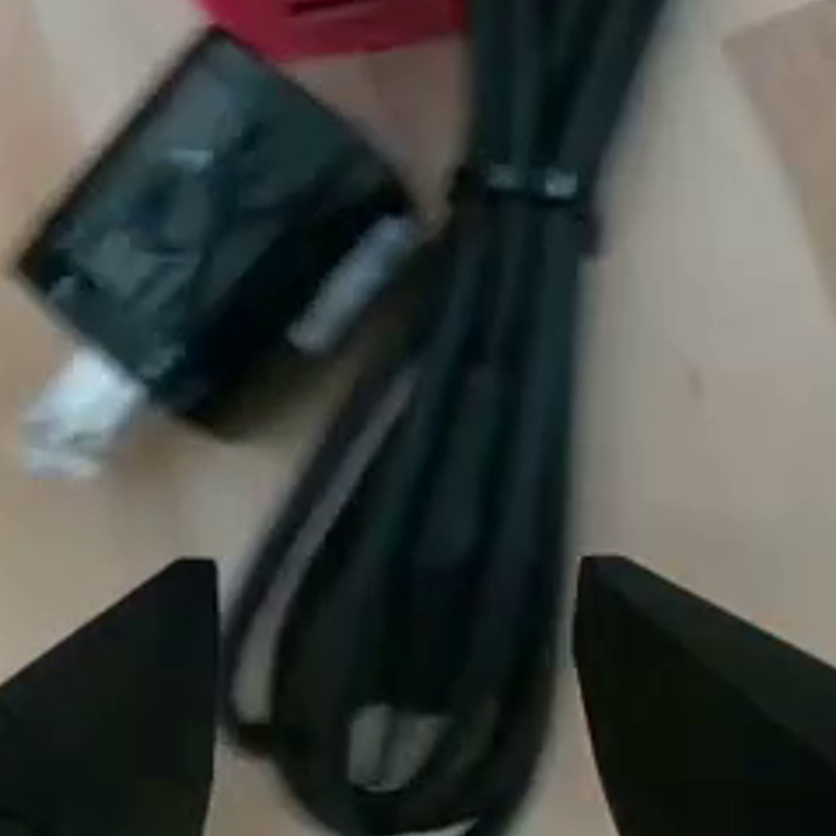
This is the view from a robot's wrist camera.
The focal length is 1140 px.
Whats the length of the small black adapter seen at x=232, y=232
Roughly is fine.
That's around 2 inches.
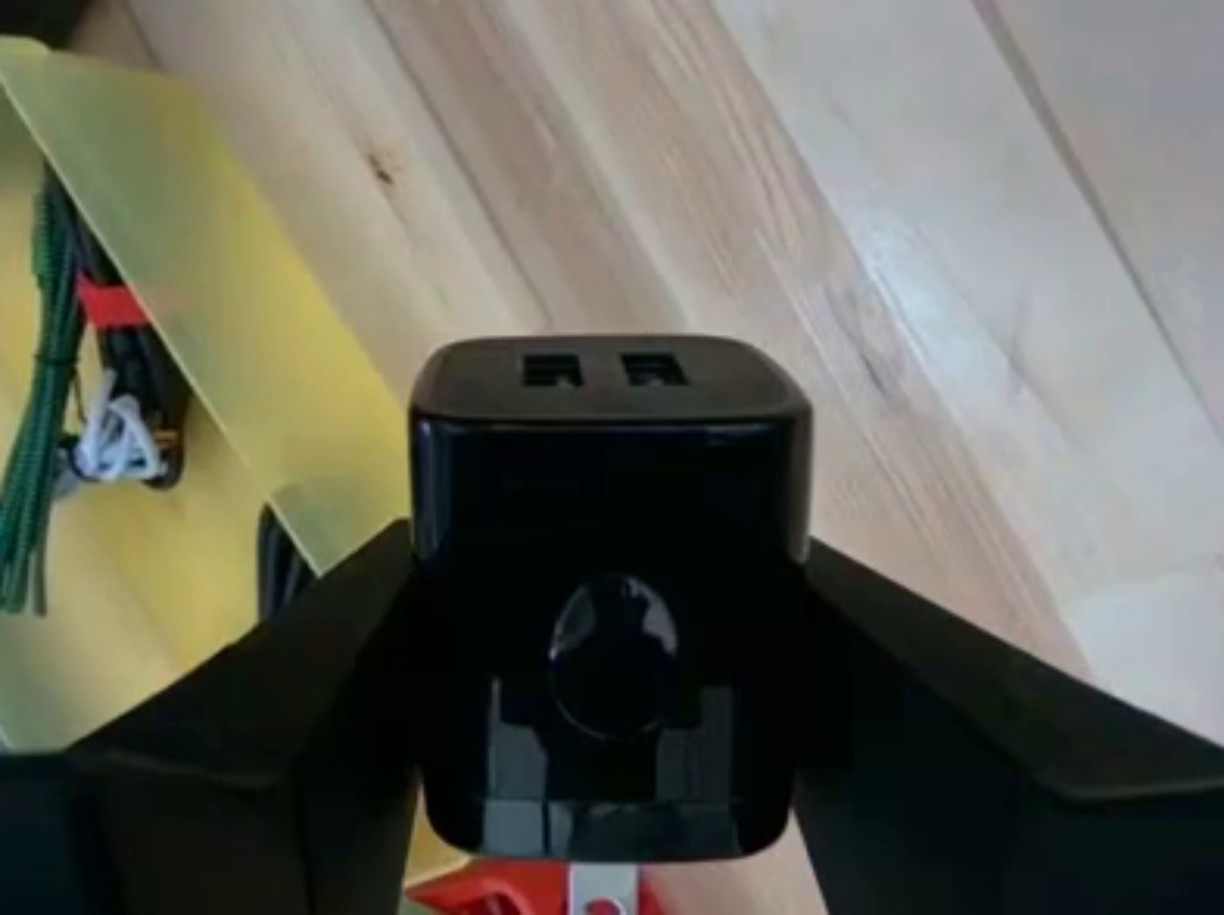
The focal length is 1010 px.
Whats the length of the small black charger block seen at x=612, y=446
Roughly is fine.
That's around 2 inches.
